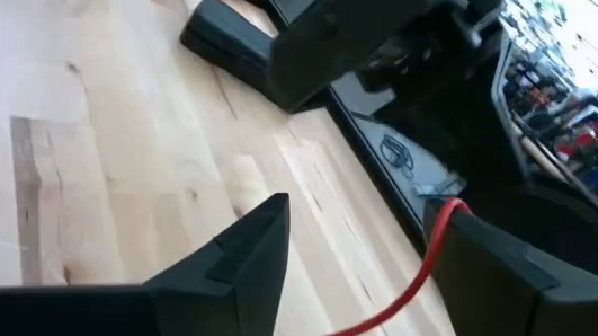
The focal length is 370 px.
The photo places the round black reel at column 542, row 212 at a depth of 143 mm.
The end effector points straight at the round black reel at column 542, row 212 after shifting 75 mm right and 18 mm down.
